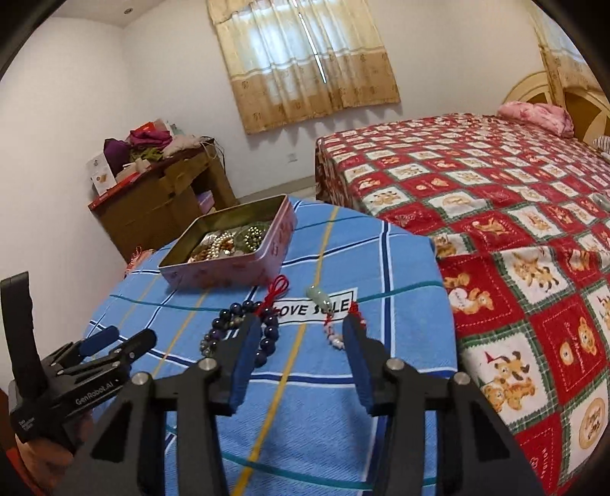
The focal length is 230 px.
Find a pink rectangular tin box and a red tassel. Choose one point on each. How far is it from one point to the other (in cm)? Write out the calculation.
Pink rectangular tin box: pixel (259, 267), depth ~ 26.6 cm
Red tassel: pixel (280, 285), depth ~ 26.5 cm
Offset across the image ~ 3.2 cm
Depth offset = 26.6 - 26.5 = 0.1 cm
Total distance = sqrt(offset across the image**2 + depth offset**2) = sqrt(3.2**2 + 0.1**2) = 3.2 cm
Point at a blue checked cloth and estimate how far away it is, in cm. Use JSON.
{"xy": [323, 443], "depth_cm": 11.4}
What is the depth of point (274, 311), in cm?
23.4
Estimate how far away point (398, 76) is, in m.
1.552
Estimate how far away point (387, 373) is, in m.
0.072
